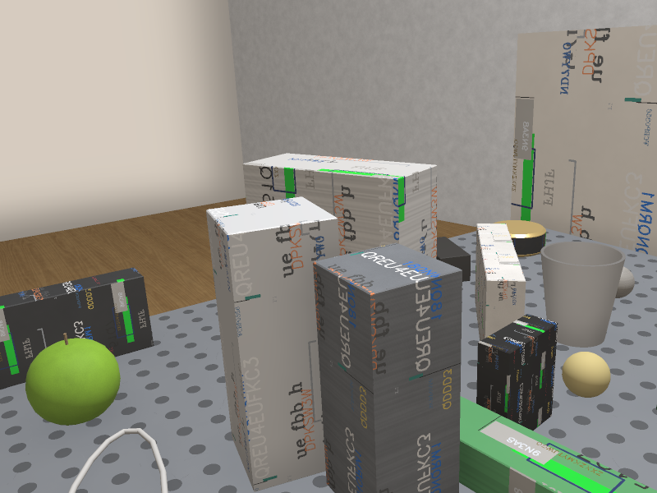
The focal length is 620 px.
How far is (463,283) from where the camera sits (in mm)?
820

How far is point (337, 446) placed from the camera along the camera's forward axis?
0.425m

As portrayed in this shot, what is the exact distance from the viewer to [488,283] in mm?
560

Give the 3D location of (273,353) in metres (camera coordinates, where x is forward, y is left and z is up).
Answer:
(0.426, 0.038, -0.074)

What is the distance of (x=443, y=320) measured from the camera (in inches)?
14.88

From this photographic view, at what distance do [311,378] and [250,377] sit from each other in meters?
0.046

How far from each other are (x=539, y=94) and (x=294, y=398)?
74.9 cm

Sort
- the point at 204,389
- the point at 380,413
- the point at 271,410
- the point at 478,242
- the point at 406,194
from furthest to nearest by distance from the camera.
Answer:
the point at 478,242
the point at 204,389
the point at 406,194
the point at 271,410
the point at 380,413

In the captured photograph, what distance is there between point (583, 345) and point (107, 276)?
506 millimetres

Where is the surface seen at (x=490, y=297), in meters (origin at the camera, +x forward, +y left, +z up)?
(0.563, -0.148, -0.046)

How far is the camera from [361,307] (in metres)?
0.357

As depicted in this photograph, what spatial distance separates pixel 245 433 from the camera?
0.448 metres

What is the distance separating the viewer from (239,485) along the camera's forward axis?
1.510 feet

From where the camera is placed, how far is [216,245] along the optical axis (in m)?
0.437

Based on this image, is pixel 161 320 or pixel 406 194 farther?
pixel 161 320

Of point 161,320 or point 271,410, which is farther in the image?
point 161,320

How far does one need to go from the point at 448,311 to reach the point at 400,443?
3.47 inches

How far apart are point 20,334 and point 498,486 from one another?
468 millimetres

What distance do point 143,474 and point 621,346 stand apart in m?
0.475

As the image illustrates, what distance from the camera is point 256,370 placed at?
42.5cm

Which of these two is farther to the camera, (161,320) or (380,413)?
(161,320)

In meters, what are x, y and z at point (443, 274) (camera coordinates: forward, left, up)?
(0.369, -0.069, -0.016)

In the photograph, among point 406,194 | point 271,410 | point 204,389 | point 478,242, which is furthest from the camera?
point 478,242
